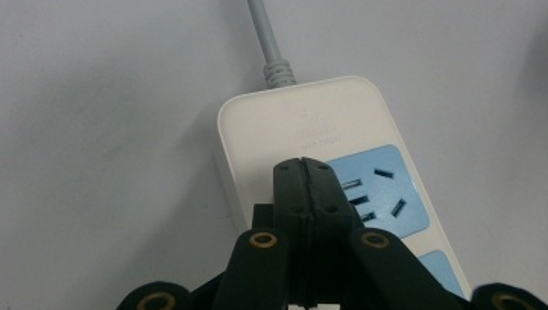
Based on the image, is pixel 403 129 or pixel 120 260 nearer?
pixel 120 260

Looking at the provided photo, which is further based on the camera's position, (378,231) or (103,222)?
(103,222)

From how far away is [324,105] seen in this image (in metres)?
0.129

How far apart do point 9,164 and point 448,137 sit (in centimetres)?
19.8

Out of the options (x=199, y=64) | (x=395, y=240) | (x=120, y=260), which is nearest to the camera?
(x=395, y=240)

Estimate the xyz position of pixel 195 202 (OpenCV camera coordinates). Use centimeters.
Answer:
(-3.2, 1.9, 13.2)

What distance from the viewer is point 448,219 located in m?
0.157

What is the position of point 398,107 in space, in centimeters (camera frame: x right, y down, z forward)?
(6.5, -2.5, 17.3)

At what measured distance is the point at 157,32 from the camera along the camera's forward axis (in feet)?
0.509

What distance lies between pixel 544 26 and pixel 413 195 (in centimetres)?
19.1

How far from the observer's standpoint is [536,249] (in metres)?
0.162

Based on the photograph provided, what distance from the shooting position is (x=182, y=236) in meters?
0.127

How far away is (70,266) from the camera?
0.115 metres

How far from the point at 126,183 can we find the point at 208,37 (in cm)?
8.0

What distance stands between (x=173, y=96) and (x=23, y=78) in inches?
2.35

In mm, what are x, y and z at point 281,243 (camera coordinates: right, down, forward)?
(2, 19, 70)

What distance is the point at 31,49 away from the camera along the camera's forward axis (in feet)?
0.454

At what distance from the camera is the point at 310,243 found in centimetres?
7.7

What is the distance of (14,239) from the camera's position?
114mm

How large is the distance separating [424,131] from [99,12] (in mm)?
168

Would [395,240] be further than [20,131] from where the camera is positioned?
No

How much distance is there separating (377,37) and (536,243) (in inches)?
5.30

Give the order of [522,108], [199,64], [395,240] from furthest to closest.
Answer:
[522,108], [199,64], [395,240]
